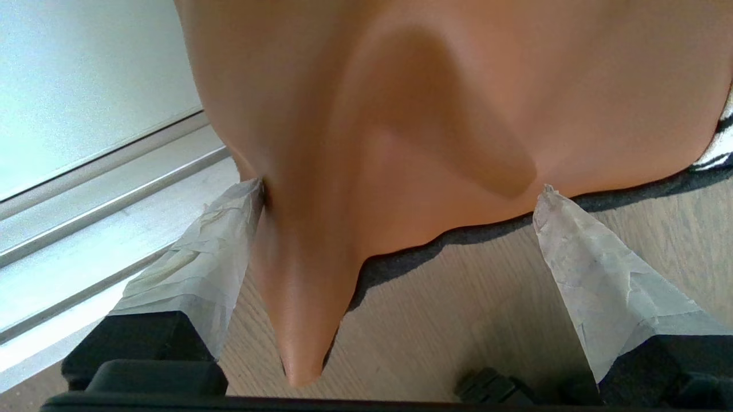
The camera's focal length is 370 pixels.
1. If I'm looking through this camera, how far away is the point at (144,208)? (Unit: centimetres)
25.3
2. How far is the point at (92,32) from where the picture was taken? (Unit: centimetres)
22.9
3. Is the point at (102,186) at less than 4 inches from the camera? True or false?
false
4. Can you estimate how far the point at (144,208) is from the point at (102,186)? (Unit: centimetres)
2.8
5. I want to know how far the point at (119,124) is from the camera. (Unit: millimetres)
239
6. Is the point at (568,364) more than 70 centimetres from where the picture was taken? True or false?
false
